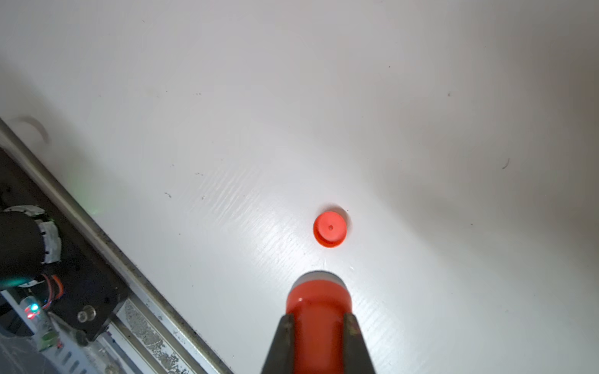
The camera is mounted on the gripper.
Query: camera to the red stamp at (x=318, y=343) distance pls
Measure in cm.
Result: approx. 7.7 centimetres
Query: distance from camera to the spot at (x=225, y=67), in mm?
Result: approx. 228 millimetres
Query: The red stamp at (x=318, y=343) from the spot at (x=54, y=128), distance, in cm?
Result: approx. 33.0 centimetres
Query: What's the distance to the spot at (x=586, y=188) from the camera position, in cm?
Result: approx. 16.5 centimetres
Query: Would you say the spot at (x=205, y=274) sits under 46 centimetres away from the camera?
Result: yes
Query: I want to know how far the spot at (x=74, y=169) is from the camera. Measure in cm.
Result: approx. 26.9 centimetres
